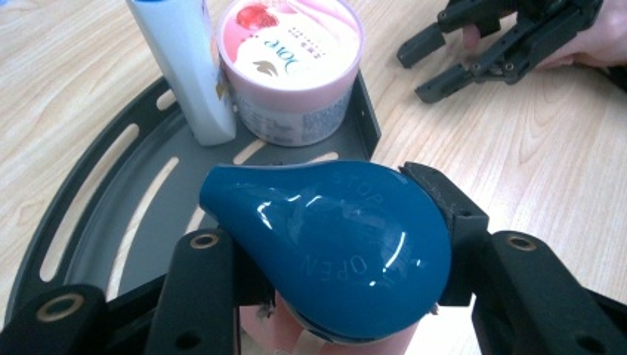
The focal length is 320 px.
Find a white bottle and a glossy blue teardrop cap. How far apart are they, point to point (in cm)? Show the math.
White bottle: at (173, 19), depth ~ 13.9 cm
Glossy blue teardrop cap: at (336, 225), depth ~ 7.2 cm
Offset in the image plane ~ 10.3 cm
Depth offset = 13.9 - 7.2 = 6.7 cm
Straight-line distance = sqrt(offset in the image plane**2 + depth offset**2) = sqrt(10.3**2 + 6.7**2) = 12.3 cm
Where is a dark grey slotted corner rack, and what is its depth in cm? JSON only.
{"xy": [164, 142], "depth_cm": 25.0}
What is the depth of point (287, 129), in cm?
22.9
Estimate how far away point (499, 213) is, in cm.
24.3
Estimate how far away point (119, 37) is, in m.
0.294
